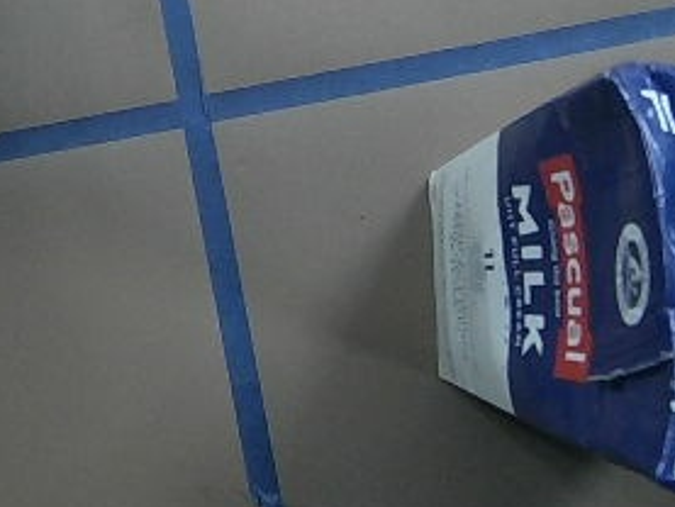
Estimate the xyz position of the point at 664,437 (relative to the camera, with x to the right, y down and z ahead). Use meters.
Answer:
(0.051, 0.029, 0.188)

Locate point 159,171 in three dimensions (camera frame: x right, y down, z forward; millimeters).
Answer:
(-60, -28, 379)

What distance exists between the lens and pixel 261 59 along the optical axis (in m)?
0.38

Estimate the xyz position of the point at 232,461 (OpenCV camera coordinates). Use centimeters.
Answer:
(-3.5, 6.9, 38.0)

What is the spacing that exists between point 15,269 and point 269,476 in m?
0.11

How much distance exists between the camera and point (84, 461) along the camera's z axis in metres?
0.38

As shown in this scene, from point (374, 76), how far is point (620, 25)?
0.281 ft

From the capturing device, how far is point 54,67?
37.7 centimetres

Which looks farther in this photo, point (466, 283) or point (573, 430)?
point (466, 283)

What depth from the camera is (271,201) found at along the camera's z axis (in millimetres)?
382

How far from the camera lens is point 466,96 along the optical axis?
388 mm

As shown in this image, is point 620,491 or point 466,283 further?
point 620,491

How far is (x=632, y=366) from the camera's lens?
0.671ft

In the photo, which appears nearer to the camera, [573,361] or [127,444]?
[573,361]

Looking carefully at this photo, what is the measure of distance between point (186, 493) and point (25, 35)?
164 millimetres

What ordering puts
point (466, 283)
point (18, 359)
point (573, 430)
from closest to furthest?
point (573, 430) < point (466, 283) < point (18, 359)

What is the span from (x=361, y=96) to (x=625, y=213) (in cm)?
18.8

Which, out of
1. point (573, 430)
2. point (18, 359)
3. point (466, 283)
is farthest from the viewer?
point (18, 359)

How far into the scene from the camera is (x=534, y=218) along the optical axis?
0.26m

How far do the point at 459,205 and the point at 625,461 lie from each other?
132mm

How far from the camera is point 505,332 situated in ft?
0.92

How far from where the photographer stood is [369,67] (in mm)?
386
